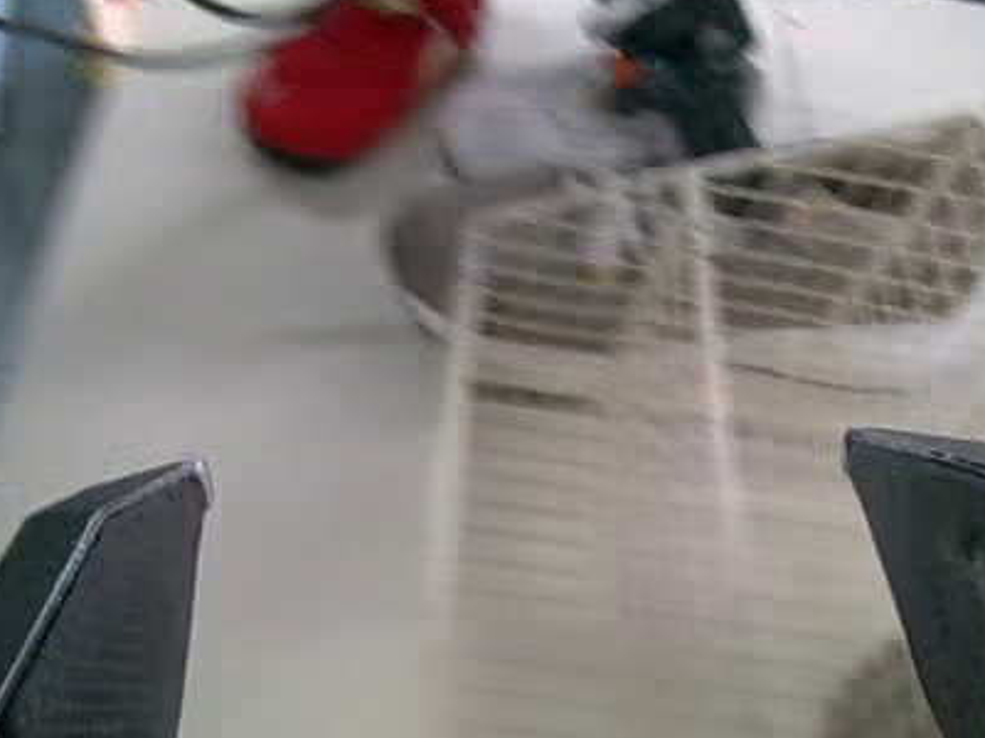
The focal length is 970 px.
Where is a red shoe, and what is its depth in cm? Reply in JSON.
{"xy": [328, 92], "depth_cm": 45.1}
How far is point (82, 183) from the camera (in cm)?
44.6
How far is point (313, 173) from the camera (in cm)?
47.5
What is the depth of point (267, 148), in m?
0.478
